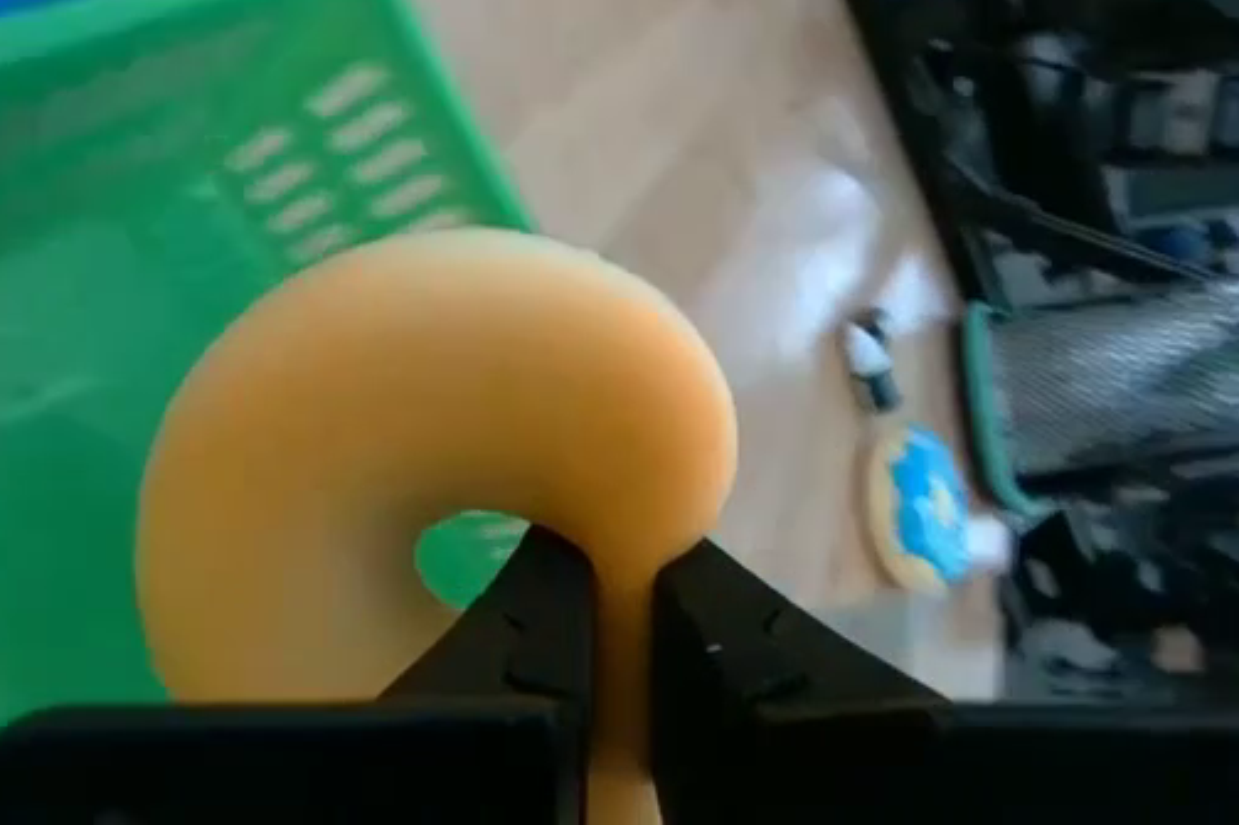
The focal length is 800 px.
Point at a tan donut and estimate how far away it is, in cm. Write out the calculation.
Location: (466, 370)
Edges: (169, 411), (668, 558)
Size in the image = √((668 − 169)² + (558 − 411)²) = 520 px
True size ≈ 5.8 cm
Distance from the camera = focal length × true size ÷ size in the image = 800 × 5.8 ÷ 520 = 8.9 cm
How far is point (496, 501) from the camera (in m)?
0.090
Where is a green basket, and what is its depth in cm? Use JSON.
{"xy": [84, 193], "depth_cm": 13.7}
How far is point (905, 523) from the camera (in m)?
0.381
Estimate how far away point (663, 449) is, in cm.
8.5
